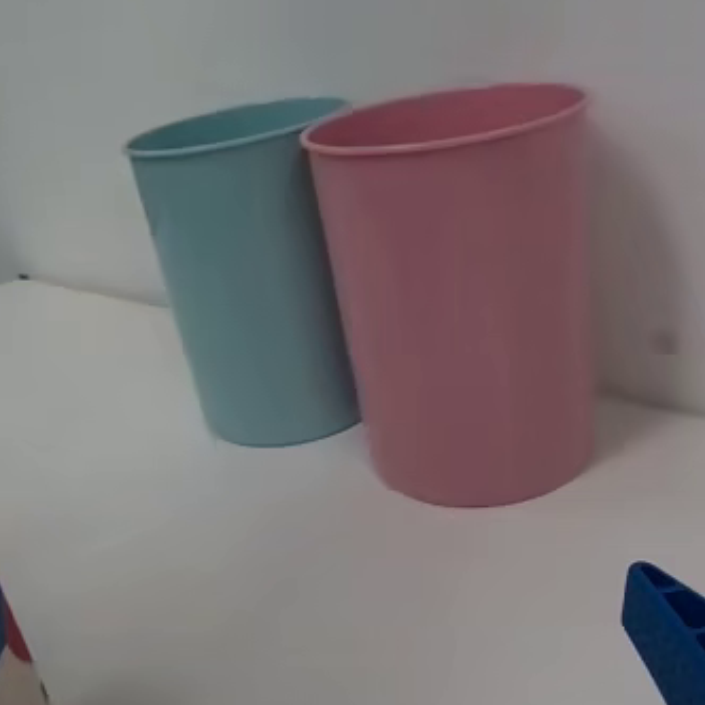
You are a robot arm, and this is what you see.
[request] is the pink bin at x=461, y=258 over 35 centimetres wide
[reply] No.
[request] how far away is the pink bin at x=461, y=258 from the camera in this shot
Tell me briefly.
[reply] Close to 43.0 centimetres.
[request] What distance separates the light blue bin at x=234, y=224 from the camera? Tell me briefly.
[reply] Somewhere near 53.2 centimetres.
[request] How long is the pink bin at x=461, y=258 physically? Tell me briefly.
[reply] 26.4 centimetres or so.
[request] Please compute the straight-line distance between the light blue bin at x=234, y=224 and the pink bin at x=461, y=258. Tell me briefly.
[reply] Around 16.6 centimetres, point to point.
